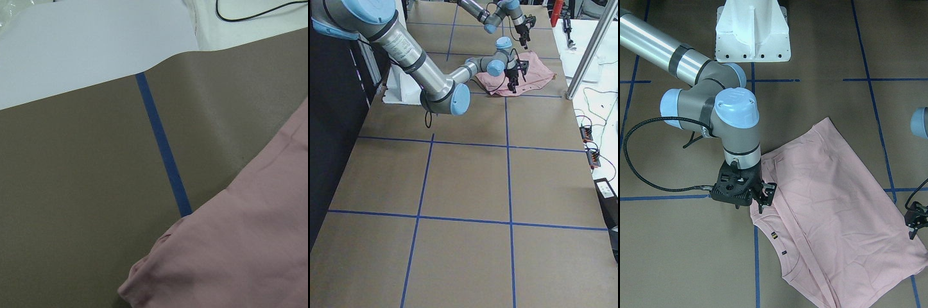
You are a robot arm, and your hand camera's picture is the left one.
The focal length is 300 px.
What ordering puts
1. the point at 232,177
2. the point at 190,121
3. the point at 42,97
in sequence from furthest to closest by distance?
the point at 42,97 → the point at 190,121 → the point at 232,177

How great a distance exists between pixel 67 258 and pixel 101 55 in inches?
13.54

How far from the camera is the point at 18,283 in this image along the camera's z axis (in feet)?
0.770

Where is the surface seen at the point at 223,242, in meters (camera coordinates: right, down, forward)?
(0.054, 0.069, 0.231)

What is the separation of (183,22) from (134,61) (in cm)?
11.2

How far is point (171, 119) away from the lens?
0.965 ft

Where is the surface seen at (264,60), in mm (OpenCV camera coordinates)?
(119, -100, 319)

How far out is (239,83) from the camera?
0.307 metres

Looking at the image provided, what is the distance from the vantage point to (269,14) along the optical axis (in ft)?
1.680

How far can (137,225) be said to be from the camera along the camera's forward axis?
0.808ft

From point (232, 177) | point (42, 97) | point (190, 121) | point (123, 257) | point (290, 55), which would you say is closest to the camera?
point (123, 257)

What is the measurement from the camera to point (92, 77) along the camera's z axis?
46.2 cm

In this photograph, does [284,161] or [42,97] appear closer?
[284,161]

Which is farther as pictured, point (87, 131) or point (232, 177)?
point (87, 131)

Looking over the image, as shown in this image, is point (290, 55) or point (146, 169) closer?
point (146, 169)

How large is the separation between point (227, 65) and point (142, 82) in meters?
0.094

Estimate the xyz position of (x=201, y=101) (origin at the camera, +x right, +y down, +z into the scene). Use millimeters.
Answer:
(48, -53, 300)

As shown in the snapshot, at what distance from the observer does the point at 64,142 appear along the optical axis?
295 millimetres

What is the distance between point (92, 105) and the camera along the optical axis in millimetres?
314

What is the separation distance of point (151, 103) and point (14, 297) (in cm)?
20.8

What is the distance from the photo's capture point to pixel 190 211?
9.73 inches

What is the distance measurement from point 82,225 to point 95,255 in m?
0.028

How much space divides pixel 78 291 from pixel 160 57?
35.5cm
